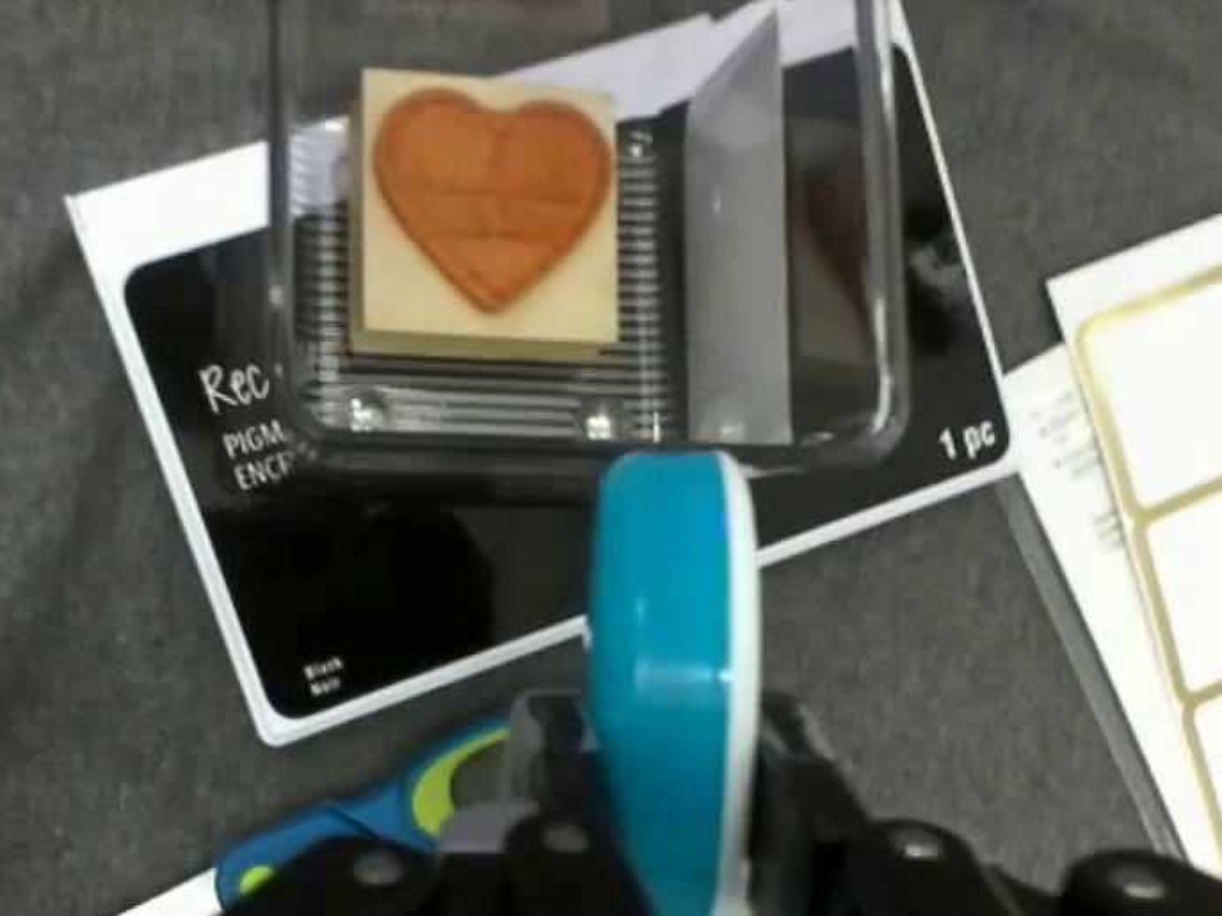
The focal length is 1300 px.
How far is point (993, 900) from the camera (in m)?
0.118
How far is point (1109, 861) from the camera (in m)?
0.124
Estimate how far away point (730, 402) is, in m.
0.267
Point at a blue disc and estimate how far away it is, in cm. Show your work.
Position in the image: (673, 562)
Edges: (589, 713), (756, 713)
Apparent size = 756 − 589 = 167 px
True size ≈ 2.0 cm
Depth = focal length × true size / apparent size = 1300 × 2.0 / 167 = 15.6 cm
